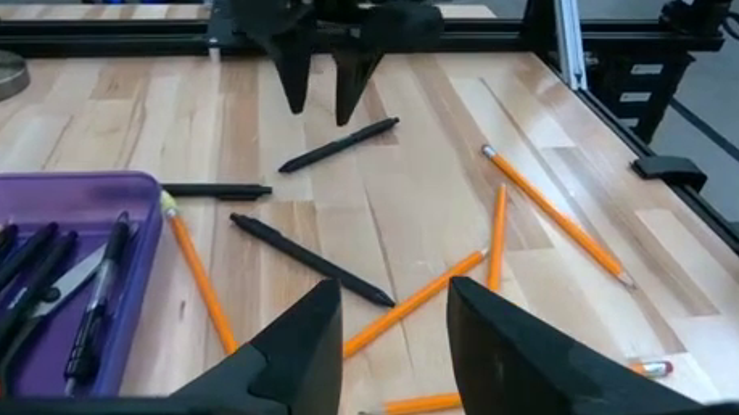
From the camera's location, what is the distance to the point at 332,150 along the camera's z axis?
0.474 meters

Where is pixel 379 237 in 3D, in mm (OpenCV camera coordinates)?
(7, 23, 395)

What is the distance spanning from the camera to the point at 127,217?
0.371 metres

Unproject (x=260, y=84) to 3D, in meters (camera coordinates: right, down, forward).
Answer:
(-0.122, -0.137, 0.576)

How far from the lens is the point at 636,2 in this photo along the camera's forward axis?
3.292 m

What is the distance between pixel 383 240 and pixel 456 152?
147mm

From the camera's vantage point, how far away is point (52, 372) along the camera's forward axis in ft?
0.923

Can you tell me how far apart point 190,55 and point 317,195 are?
0.314 meters

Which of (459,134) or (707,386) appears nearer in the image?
(707,386)

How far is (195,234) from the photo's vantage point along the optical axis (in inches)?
14.99

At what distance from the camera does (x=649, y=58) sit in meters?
0.734

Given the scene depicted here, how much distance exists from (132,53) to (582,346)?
655 millimetres

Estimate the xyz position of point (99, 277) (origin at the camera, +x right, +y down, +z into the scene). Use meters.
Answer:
(-0.170, 0.044, 0.321)

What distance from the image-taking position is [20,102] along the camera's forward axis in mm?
511

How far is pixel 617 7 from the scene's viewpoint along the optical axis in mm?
3207

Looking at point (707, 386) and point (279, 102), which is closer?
point (707, 386)

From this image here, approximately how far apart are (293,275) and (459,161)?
205 millimetres

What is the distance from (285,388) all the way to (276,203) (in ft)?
1.188

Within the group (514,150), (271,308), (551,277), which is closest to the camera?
(271,308)

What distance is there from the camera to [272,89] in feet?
1.875

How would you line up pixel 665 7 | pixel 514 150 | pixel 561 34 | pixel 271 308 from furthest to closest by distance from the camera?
pixel 665 7 > pixel 561 34 > pixel 514 150 > pixel 271 308

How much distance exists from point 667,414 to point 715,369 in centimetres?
34.3

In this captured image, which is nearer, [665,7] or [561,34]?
[561,34]
